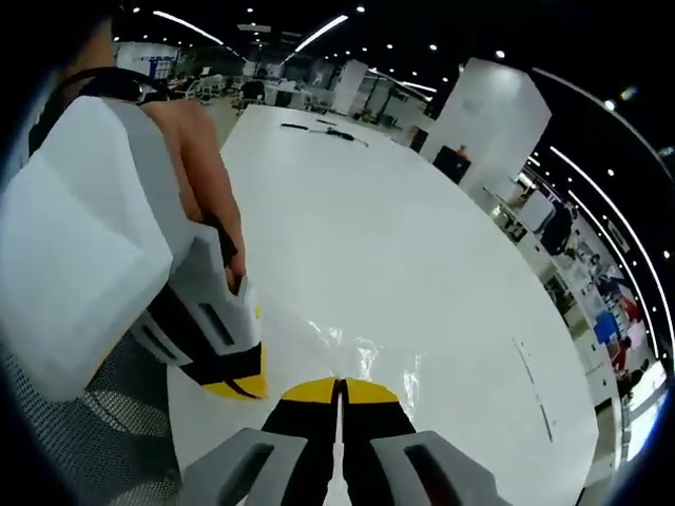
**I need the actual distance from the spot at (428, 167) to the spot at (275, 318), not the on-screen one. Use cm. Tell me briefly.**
Straight line: 123.7 cm.

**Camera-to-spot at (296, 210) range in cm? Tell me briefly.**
Roughly 37.6 cm from the viewpoint.

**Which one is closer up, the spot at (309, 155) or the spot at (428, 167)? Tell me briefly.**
Going with the spot at (309, 155).

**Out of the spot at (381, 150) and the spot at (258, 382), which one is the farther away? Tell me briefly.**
Probably the spot at (381, 150).

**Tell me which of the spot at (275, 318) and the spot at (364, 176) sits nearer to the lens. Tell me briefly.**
The spot at (275, 318).

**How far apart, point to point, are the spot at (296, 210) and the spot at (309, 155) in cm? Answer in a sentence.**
My estimate is 30.4 cm.

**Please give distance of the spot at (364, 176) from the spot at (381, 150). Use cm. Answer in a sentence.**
I get 46.5 cm.

